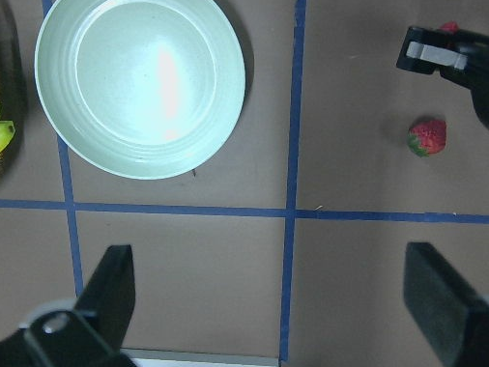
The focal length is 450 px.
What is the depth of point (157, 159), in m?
0.448
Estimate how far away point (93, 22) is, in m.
0.418
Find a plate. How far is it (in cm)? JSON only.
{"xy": [141, 70], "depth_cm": 43.1}
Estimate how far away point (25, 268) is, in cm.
51.9
